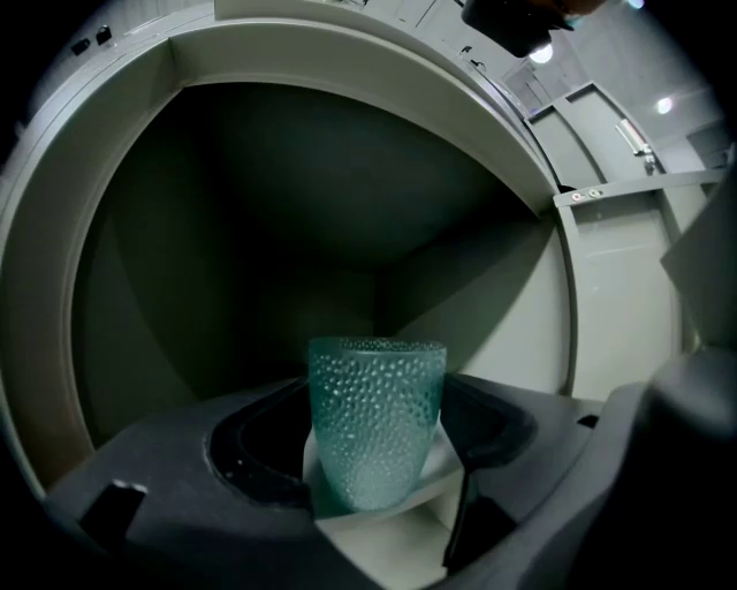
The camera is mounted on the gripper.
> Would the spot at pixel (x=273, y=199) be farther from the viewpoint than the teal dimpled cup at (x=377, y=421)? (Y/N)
Y
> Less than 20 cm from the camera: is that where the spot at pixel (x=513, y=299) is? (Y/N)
Y
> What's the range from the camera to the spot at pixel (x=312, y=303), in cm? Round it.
Somewhere near 37 cm.
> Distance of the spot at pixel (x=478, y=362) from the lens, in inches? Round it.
Looks like 6 in.
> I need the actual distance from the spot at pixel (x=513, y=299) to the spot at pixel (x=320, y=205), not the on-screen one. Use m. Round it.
Roughly 0.22 m.
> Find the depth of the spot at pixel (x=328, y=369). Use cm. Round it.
7 cm from the camera.
